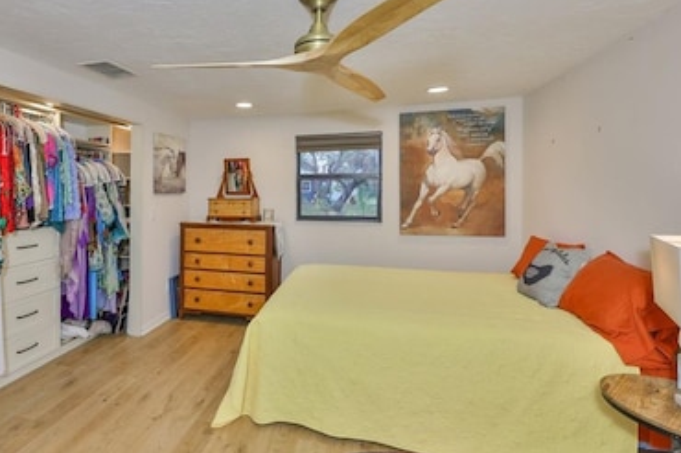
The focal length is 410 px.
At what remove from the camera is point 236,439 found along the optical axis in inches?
92.2

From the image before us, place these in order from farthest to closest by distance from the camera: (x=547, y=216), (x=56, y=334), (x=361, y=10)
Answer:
(x=547, y=216) → (x=56, y=334) → (x=361, y=10)

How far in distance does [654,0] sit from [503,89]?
1.65 m

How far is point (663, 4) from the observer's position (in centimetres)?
208

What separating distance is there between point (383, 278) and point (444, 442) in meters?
1.19

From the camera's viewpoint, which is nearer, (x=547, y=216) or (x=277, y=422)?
(x=277, y=422)

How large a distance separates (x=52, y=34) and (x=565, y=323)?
3.08m

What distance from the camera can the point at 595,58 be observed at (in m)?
2.84

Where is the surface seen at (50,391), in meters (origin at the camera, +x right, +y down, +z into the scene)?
(-1.97, 1.11, 2.55)

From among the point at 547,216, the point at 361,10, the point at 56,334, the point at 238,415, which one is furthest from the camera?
the point at 547,216

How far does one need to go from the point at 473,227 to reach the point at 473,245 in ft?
0.61

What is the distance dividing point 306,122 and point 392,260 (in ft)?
5.59

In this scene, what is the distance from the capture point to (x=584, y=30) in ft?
7.72

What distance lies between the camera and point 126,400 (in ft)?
8.36

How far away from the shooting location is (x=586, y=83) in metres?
2.97

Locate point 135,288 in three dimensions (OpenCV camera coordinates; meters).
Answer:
(-1.96, 0.57, 3.59)

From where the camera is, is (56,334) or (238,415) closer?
(238,415)

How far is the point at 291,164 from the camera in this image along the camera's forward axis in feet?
14.6

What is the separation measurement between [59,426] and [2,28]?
7.30ft

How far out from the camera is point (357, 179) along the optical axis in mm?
4392

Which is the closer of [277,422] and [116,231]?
[277,422]

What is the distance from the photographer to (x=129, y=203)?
357 cm

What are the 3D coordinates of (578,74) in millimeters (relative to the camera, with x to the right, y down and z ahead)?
(1535, -1068, 3062)
